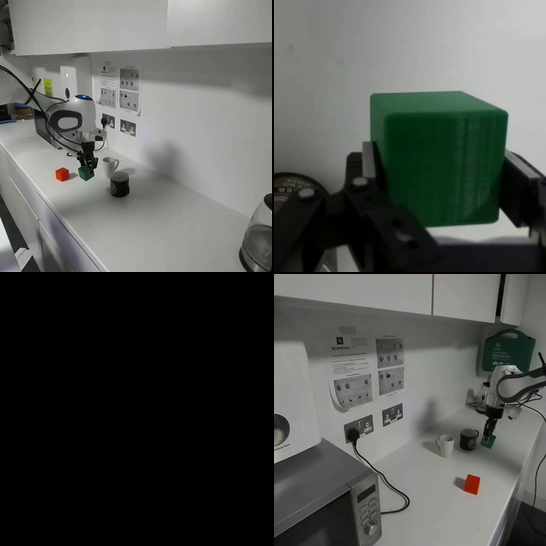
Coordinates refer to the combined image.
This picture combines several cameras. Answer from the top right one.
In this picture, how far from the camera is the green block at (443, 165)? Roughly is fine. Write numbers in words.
fifteen centimetres

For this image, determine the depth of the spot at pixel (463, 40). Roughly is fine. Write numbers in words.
twenty-seven centimetres

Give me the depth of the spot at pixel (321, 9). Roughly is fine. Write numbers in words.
twenty-four centimetres

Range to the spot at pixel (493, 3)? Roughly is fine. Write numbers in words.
twenty-six centimetres

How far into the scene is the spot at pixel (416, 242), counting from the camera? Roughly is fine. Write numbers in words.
nine centimetres

